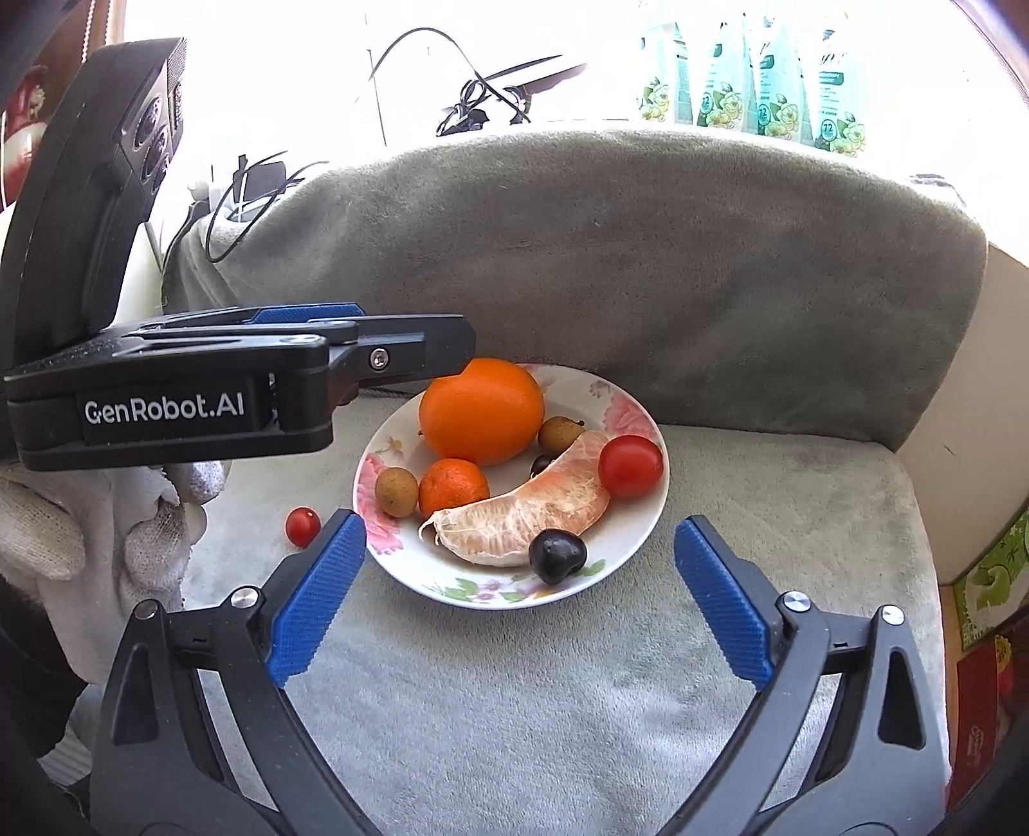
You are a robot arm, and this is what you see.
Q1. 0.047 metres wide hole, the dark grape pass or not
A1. Yes

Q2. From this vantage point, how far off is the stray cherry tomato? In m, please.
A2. Approximately 0.210 metres

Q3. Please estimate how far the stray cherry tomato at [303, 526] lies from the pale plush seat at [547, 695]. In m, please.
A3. Approximately 0.170 metres

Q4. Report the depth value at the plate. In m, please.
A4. Approximately 0.171 metres

